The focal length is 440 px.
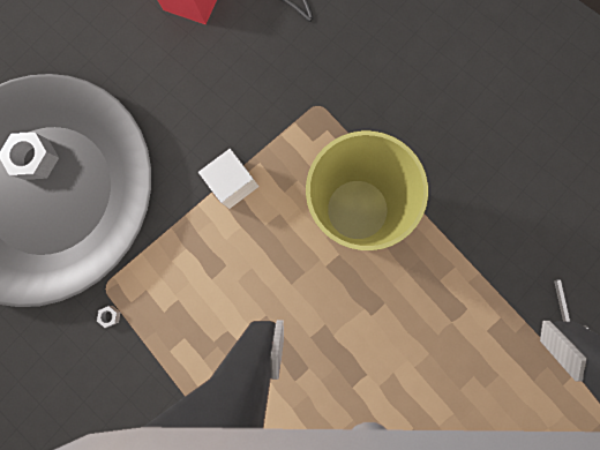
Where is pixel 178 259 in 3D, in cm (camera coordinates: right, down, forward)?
(-11.1, 3.1, 40.9)

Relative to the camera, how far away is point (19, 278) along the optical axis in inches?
15.85

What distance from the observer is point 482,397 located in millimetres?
379

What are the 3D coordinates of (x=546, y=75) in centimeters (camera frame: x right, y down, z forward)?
(23.0, -14.0, 40.9)

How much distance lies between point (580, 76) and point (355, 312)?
30.2 centimetres

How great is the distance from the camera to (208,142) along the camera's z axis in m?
0.421

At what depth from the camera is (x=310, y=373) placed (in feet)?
1.280

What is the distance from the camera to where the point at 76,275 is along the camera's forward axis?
0.397m

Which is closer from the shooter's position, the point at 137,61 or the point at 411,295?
the point at 411,295

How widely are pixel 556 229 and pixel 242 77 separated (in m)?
0.321

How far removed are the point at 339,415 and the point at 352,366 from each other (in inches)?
1.66

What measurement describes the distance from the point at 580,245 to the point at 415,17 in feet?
0.850

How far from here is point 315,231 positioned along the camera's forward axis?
40.4cm

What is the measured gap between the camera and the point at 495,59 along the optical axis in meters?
0.414

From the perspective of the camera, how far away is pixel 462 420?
0.378 metres
